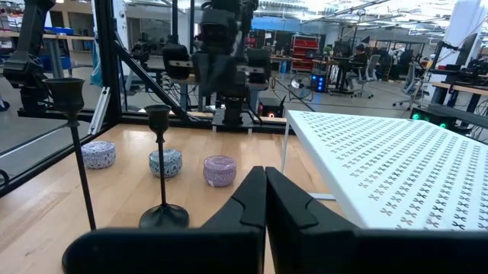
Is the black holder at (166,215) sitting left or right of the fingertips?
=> Pretty sure it's left.
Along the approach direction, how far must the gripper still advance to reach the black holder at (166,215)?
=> About 186 mm, forward only.
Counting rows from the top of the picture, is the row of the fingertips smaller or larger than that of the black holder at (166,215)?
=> The row number is smaller for the fingertips.
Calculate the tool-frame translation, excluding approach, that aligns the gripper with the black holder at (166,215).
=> Go 117 mm to the left and 169 mm down.
